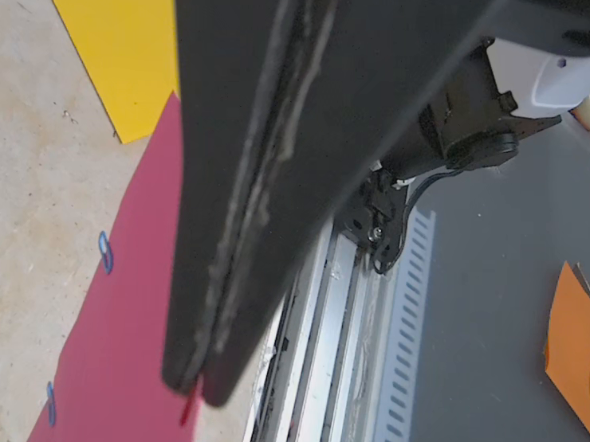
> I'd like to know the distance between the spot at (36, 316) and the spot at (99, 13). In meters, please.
They're about 0.210 meters apart.
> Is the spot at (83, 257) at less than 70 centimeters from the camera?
yes
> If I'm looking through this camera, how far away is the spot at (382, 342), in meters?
Roughly 0.487 meters.
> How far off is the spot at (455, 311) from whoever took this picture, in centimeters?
Looks like 56.4 centimeters.
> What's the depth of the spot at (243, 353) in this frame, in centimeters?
Close to 8.3 centimeters.
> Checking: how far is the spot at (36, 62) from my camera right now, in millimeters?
323 millimeters or so.
